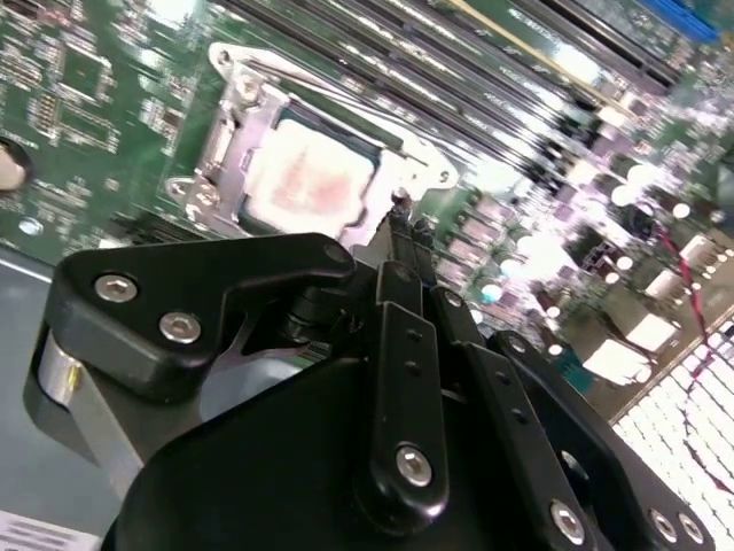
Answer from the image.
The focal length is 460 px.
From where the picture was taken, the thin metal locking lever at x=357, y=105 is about 170mm away.
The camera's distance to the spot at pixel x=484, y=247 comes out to 199mm.
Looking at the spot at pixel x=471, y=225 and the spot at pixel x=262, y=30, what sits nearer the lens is the spot at pixel x=262, y=30.
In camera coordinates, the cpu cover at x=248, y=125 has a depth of 169mm.
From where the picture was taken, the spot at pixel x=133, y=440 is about 62mm away.
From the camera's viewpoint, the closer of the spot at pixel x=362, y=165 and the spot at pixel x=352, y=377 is the spot at pixel x=352, y=377.
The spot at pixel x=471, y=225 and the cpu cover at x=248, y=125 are 96mm apart.
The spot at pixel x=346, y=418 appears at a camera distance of 75mm.
